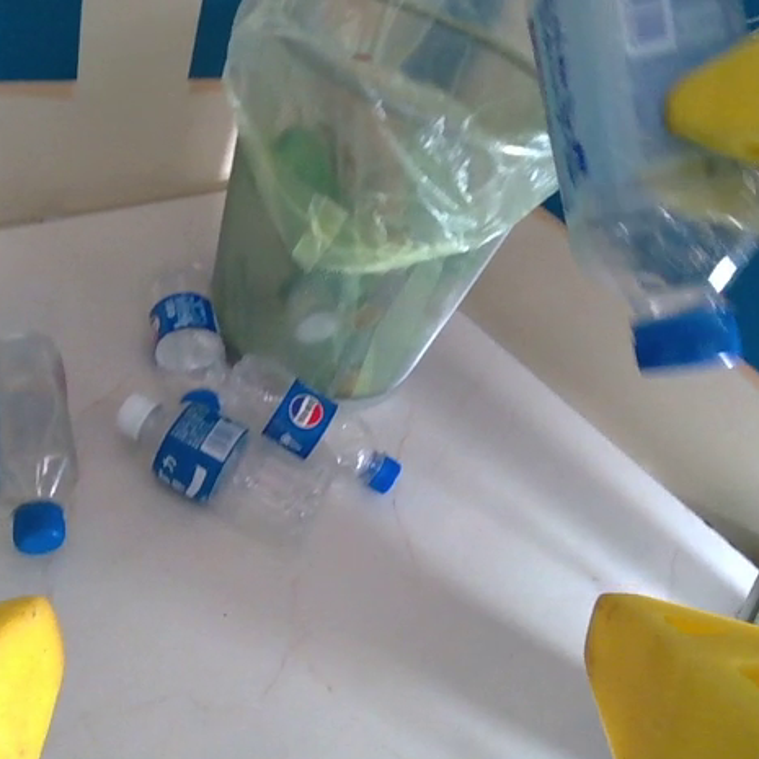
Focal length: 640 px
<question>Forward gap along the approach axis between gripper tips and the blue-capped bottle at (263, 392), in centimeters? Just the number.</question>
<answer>38.9</answer>
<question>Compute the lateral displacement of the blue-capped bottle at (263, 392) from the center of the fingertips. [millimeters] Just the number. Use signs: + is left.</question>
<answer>+43</answer>
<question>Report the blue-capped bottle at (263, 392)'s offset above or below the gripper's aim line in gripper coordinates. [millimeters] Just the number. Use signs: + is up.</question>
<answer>-150</answer>
